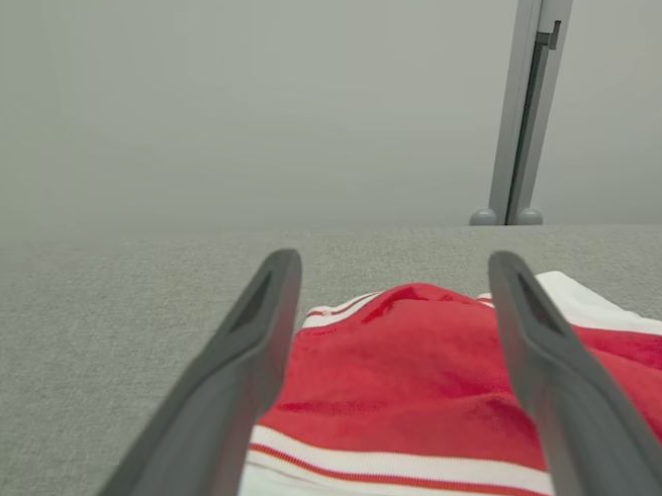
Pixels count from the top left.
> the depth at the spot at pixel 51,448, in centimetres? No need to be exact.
23 centimetres
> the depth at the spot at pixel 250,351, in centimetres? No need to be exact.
8 centimetres
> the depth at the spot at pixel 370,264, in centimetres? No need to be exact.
36 centimetres
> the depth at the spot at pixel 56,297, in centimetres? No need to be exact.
34 centimetres
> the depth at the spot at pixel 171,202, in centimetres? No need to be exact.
71 centimetres
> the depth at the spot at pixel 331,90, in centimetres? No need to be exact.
62 centimetres
